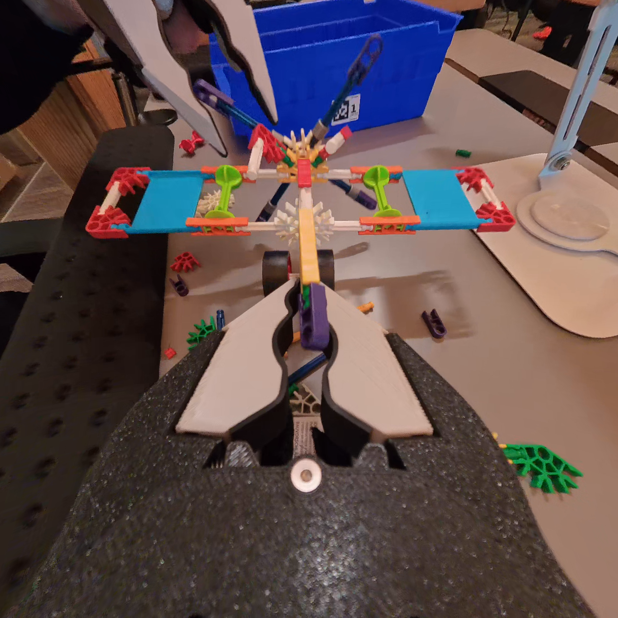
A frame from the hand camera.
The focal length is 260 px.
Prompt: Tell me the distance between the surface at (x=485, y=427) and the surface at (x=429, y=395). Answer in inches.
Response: 0.5 in

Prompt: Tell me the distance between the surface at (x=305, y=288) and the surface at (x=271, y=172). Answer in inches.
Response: 4.4 in

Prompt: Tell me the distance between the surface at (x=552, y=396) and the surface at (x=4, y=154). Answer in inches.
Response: 134.6 in

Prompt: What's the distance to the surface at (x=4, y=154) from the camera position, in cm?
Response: 204.5 cm

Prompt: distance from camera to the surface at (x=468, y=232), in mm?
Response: 258 mm

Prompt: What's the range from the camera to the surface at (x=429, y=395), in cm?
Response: 7.2 cm

